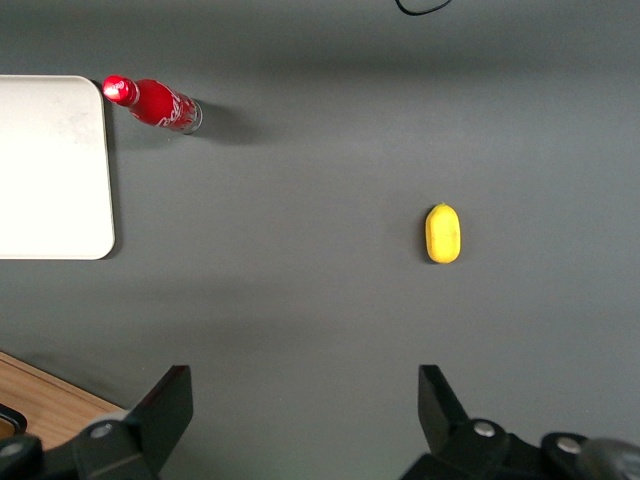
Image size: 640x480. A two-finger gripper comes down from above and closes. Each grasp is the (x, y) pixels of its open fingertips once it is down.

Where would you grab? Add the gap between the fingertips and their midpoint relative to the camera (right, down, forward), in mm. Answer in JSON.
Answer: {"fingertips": [[418, 248], [459, 217]], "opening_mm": 76, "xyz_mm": [171, -11, 573]}

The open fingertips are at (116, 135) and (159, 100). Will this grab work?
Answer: No

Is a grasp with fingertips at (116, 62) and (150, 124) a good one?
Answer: Yes

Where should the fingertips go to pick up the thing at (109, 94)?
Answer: [[132, 120], [148, 78]]

